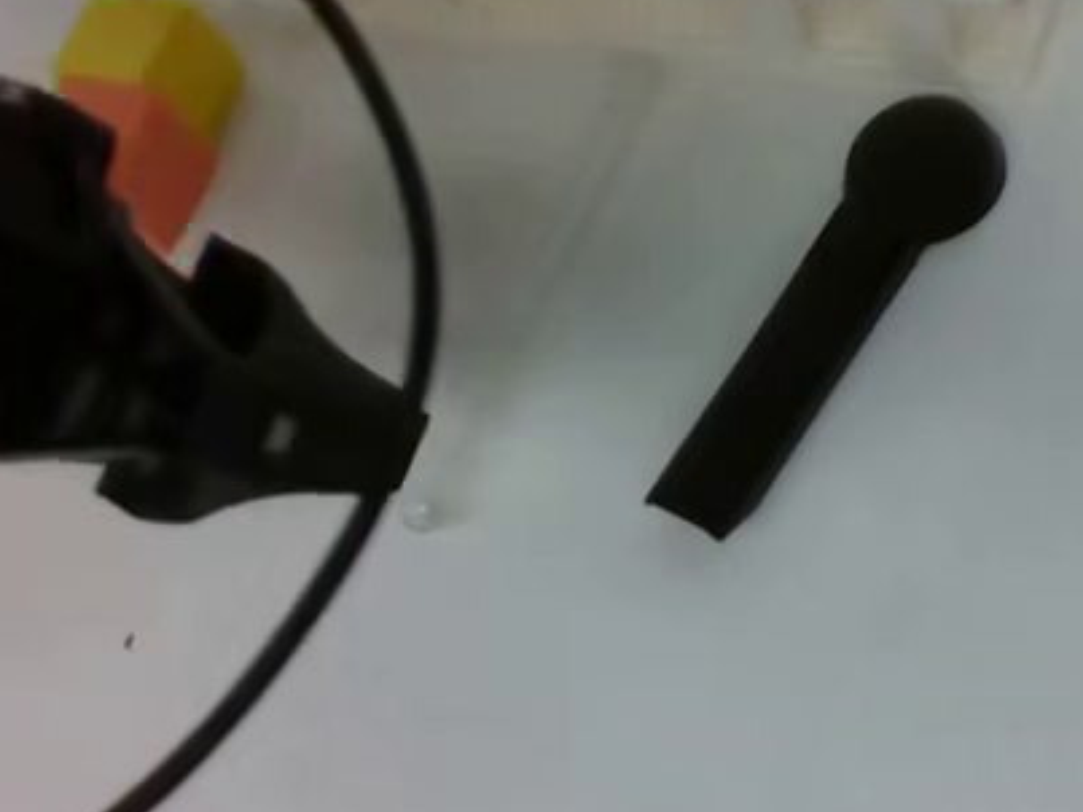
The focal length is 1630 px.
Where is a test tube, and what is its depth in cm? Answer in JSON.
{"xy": [546, 294], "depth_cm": 46.4}
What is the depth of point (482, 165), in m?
0.486
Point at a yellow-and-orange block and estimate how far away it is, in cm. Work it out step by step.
Location: (154, 92)
Opposite edges: (57, 67), (220, 149)
Size in pixels = sqrt((220 - 57)**2 + (149 - 67)**2) = 182 px
Actual size ~ 5.1 cm
Depth = focal length * actual size / size in pixels = 1630 * 5.1 / 182 = 45.7 cm
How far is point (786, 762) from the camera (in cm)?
39.6
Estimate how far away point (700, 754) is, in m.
0.402
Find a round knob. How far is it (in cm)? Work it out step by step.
Location: (925, 170)
Opposite edges: (863, 126), (995, 204)
Size in pixels = sqrt((995 - 863)**2 + (204 - 126)**2) = 153 px
Actual size ~ 4.2 cm
Depth = focal length * actual size / size in pixels = 1630 * 4.2 / 153 = 44.7 cm
